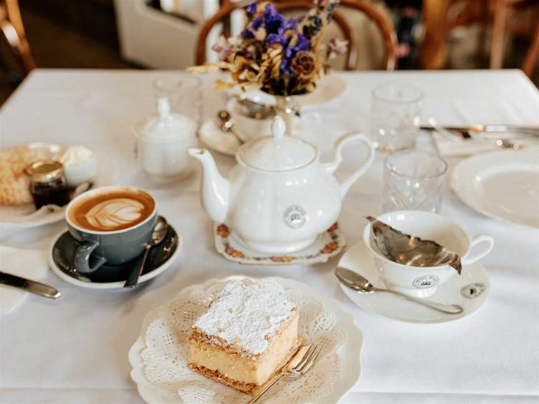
Please report the distance between the lens and the white teapot located at <277, 190>.
1. 102.0 centimeters
2. 205.8 centimeters
3. 50.6 centimeters
1
Along the viewing direction, how far away is the white saucer located at <411, 311>?
1. 96.9 centimeters
2. 156.8 centimeters
3. 59.9 centimeters
1
So how far away from us is the grey saucer located at <111, 271> in this picture?
1. 22.3 centimeters
2. 61.5 centimeters
3. 102.1 centimeters
4. 37.0 centimeters
3
In this picture, how far from the camera is the silver serving spoon located at <369, 288>?
1. 99.5 centimeters
2. 174.4 centimeters
3. 56.8 centimeters
1
how far the grey saucer located at <111, 271> from the white teacup located at <425, 231>
1. 34.7 centimeters
2. 16.4 centimeters
1
How far from the camera would you say the white teacup located at <425, 231> is?
1. 102.2 centimeters
2. 210.2 centimeters
1
